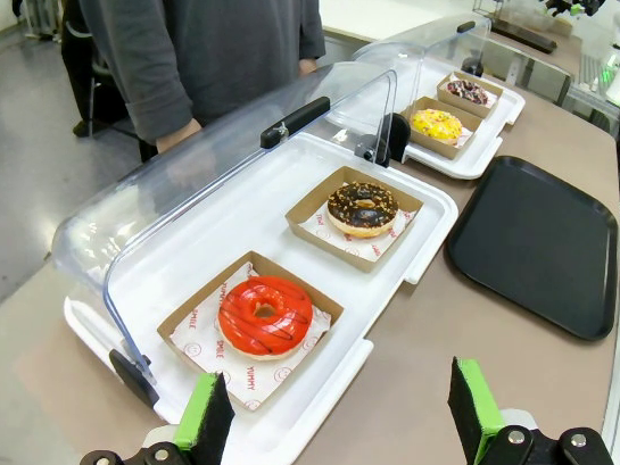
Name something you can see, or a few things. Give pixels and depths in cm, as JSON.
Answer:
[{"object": "yellow donut", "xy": [437, 125], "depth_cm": 69.8}, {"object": "black tray", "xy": [535, 241], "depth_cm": 55.7}]

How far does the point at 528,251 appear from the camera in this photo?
1.769 ft

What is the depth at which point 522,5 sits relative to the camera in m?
1.827

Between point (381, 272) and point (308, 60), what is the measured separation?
1.767ft

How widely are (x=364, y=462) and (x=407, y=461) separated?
4.2 centimetres

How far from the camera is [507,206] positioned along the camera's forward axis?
610mm

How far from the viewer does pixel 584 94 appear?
4.911 ft

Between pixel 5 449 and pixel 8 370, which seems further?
pixel 8 370

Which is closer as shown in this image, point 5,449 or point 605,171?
point 5,449

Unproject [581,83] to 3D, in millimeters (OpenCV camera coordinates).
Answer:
(1286, -727, 1575)

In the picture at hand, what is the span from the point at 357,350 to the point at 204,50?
19.82 inches

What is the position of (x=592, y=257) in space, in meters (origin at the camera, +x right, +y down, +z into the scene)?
(0.445, 0.035, 0.544)

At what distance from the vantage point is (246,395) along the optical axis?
370mm

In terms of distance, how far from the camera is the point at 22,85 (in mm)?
2761

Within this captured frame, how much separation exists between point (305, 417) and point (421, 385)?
12.8 centimetres

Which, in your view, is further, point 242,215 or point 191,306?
point 242,215

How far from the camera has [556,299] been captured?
0.482m

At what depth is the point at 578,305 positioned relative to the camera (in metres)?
0.476
